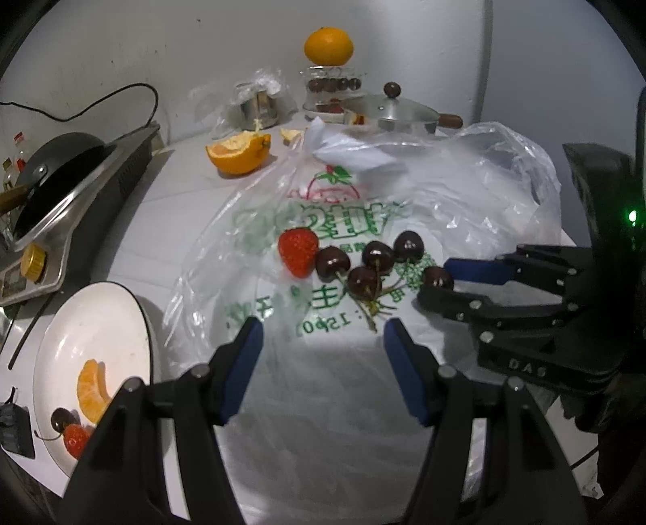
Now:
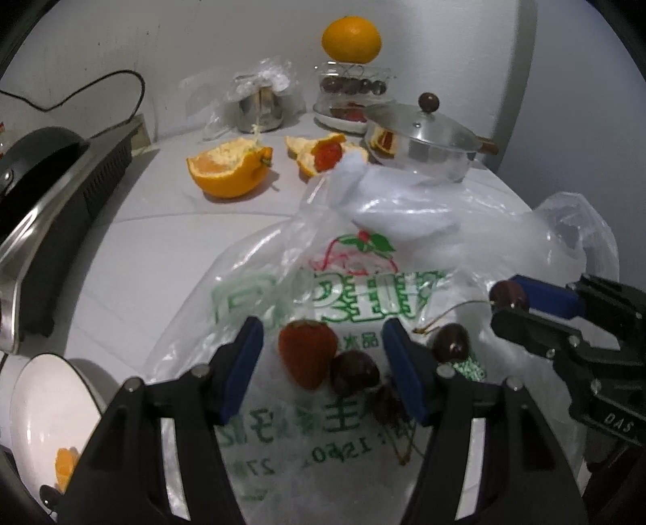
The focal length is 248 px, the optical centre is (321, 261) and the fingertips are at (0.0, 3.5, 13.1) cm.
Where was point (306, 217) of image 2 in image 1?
[291, 158]
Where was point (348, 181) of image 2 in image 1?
[315, 135]
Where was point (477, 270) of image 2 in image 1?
[427, 197]
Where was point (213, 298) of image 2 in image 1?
[225, 219]
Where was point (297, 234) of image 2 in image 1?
[286, 169]
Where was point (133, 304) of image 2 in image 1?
[164, 249]
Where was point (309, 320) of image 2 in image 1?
[298, 228]
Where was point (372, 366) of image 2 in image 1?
[345, 256]
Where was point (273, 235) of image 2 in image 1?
[268, 172]
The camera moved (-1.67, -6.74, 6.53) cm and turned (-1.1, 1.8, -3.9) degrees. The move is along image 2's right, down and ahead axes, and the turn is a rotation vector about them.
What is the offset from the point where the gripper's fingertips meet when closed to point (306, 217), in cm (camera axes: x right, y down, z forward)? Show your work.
Match in image 1: (291, 158)
Lens distortion: too large to triangulate
Estimated depth ≈ 12.1 cm
Right of the camera = (x - centre x) * depth / focal length = (306 - 321) * 12.1 / 248 = -0.7 cm
Down from the camera = (y - centre y) * depth / focal length = (217 - 261) * 12.1 / 248 = -2.1 cm
Offset = (right, down, depth) - fingertips = (-0.7, -2.1, 12.1) - (0.0, 3.5, 13.1) = (-0.7, -5.6, -1.0) cm
Is that point where the fingertips would close? no
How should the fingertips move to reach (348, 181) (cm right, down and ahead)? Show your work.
Match in image 1: (315, 135)
Lens distortion: too large to triangulate
Estimated depth ≈ 11.6 cm
Right of the camera ≈ 1.3 cm
Down from the camera ≈ -3.9 cm
Offset = (right, down, depth) - fingertips = (1.3, -3.9, 11.6) - (0.0, 3.5, 13.1) = (1.3, -7.4, -1.5) cm
Is that point where the fingertips would close? no
